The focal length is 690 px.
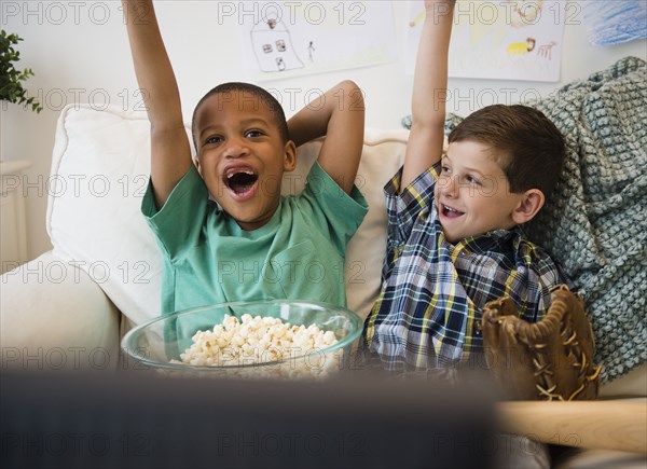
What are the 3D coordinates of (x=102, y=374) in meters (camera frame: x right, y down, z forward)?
(-0.08, 0.05, 0.23)

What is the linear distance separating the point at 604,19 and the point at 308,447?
1.80 metres

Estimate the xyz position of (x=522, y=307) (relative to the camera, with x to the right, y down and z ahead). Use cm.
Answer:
(36, 13, 124)

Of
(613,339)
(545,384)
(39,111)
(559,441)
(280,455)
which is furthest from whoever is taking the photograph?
(39,111)

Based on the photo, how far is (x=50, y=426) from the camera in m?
0.23

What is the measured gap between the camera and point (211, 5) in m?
1.77

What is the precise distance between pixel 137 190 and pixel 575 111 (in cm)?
85

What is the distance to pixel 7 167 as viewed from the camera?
1678mm

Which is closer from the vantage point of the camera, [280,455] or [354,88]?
[280,455]

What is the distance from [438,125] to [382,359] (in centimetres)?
47

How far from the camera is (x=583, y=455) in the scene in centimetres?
106

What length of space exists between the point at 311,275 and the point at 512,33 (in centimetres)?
93

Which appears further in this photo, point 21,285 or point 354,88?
point 354,88

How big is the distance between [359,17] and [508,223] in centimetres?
75

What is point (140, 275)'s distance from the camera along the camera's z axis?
4.25 ft

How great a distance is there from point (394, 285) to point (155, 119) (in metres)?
0.53

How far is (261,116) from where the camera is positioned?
51.3 inches

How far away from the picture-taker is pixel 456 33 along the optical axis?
69.6 inches

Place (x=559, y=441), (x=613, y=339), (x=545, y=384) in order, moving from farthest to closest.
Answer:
(x=613, y=339) → (x=545, y=384) → (x=559, y=441)

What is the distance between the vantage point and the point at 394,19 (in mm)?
1766

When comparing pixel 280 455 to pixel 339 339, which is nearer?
pixel 280 455

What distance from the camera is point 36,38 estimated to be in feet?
5.82

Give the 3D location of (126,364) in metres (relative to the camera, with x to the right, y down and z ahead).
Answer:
(-0.31, 0.21, 1.10)
